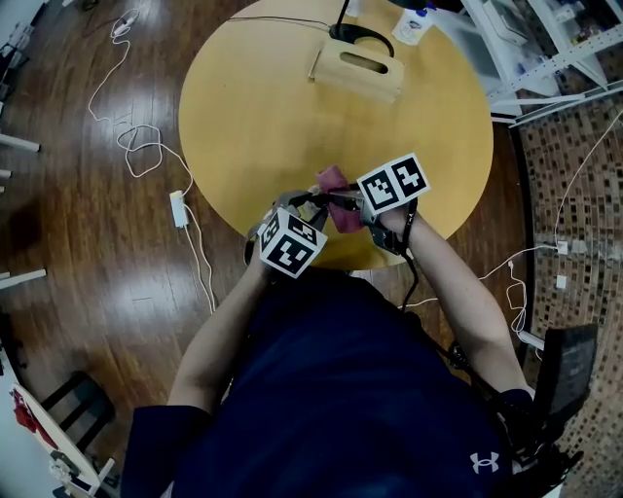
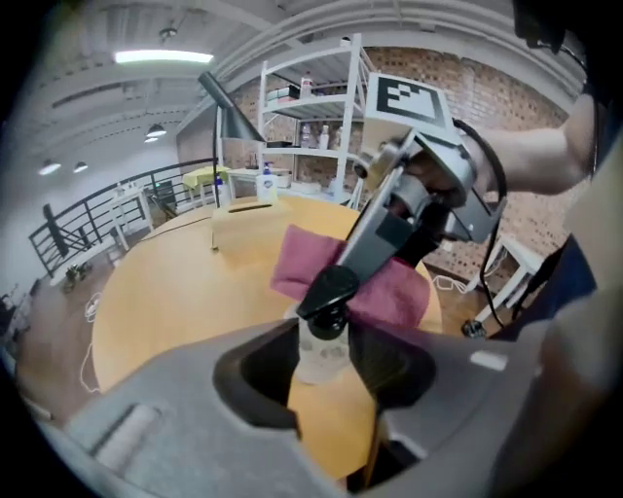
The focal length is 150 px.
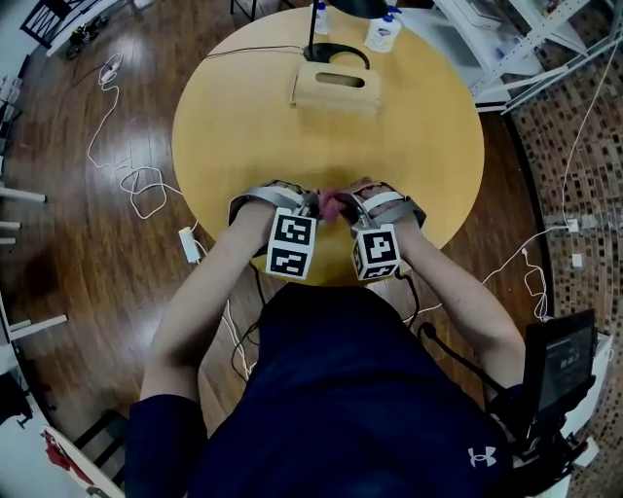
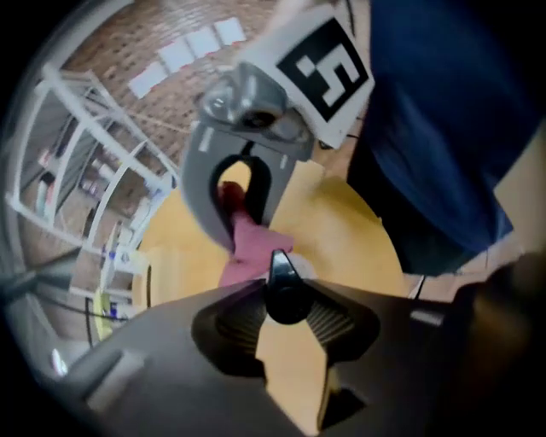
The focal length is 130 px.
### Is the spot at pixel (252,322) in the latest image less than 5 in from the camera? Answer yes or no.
Yes

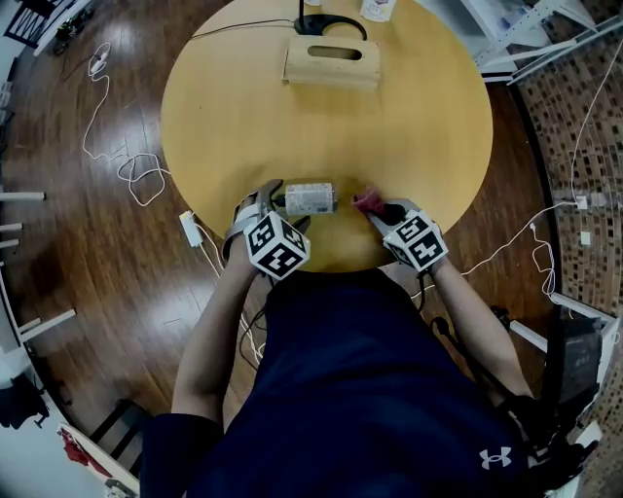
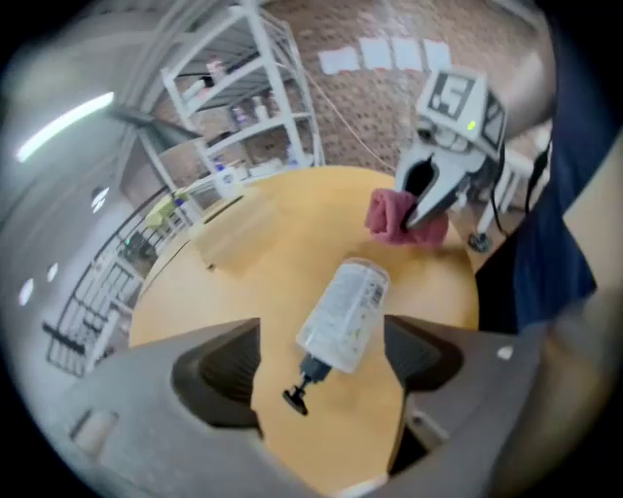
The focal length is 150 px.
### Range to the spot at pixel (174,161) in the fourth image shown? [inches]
43.1 in from the camera.

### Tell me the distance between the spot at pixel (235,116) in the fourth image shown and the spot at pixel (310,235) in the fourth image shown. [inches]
That's roughly 8.7 in.

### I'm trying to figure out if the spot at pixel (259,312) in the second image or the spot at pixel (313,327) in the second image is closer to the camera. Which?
That's the spot at pixel (313,327) in the second image.

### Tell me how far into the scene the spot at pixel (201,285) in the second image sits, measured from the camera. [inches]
That's 9.9 in.

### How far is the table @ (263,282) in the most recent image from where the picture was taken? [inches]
10.0 in, roughly.

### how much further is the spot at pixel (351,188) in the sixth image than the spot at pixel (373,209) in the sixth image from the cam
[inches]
Estimated 9.6 in.

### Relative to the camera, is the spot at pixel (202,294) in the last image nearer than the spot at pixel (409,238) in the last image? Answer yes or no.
No

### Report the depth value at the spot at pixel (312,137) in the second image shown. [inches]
Maybe 59.3 in.

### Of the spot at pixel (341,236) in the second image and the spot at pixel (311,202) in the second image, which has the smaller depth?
Should be the spot at pixel (341,236) in the second image.

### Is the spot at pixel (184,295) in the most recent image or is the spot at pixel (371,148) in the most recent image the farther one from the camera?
The spot at pixel (371,148) in the most recent image is farther.

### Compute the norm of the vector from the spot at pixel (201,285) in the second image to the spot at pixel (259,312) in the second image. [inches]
Straight line: 5.9 in.

